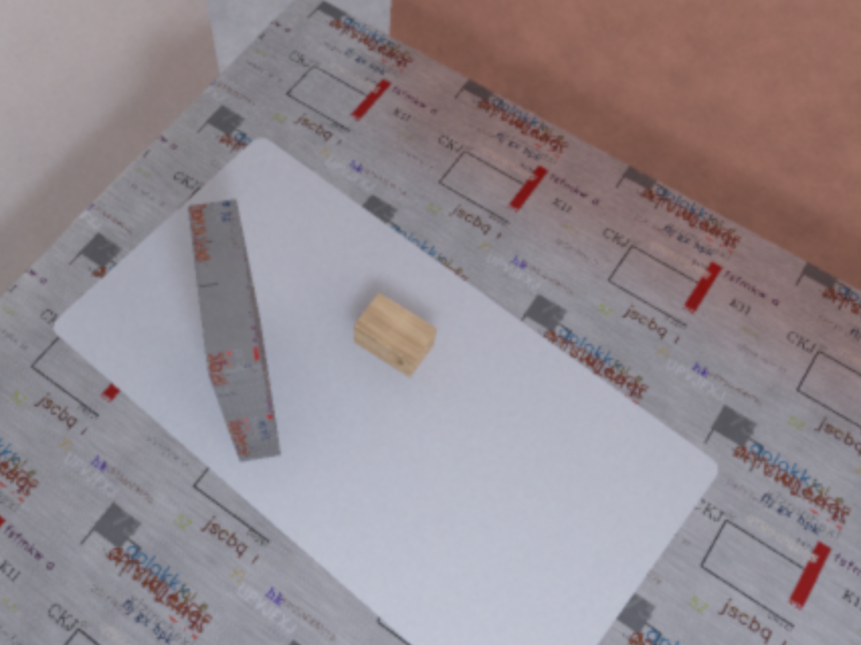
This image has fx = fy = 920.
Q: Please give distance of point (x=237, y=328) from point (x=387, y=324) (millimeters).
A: 214
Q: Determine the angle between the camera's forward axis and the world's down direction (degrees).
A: 26
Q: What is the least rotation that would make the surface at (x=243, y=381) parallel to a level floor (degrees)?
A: 90
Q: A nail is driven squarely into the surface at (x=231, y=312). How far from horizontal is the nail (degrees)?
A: 90
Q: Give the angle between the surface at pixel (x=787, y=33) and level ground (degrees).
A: 90
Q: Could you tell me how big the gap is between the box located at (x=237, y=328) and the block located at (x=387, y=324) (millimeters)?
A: 82
